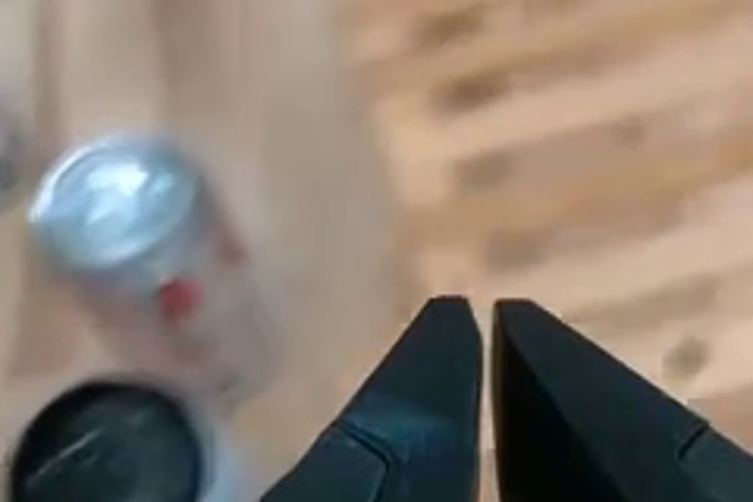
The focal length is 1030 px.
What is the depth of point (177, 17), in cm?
55.8
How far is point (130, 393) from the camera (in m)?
0.269
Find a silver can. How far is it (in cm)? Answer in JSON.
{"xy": [136, 233], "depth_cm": 33.9}
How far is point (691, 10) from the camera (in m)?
0.304
